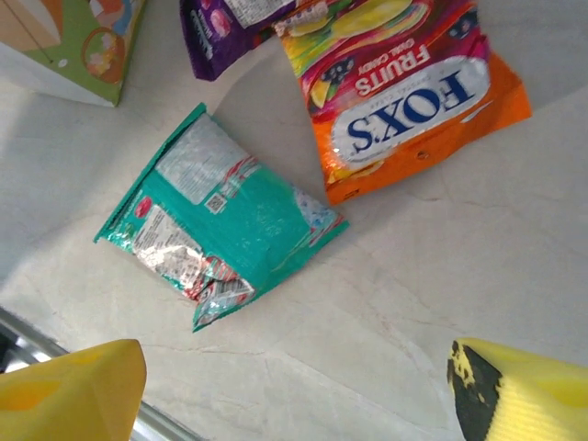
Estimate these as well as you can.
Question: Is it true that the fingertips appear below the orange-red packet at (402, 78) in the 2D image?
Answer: yes

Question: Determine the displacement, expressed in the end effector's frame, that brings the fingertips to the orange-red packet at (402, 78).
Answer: 6.6 cm right, 5.4 cm up and 16.4 cm forward

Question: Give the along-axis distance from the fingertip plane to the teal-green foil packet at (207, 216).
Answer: 15.8 cm

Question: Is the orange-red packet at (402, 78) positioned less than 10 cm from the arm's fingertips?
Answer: no

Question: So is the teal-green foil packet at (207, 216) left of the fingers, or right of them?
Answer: left

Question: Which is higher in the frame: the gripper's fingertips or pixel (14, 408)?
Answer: the gripper's fingertips

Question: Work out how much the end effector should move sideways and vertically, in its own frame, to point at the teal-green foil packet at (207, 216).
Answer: 5.9 cm left and 3.4 cm down

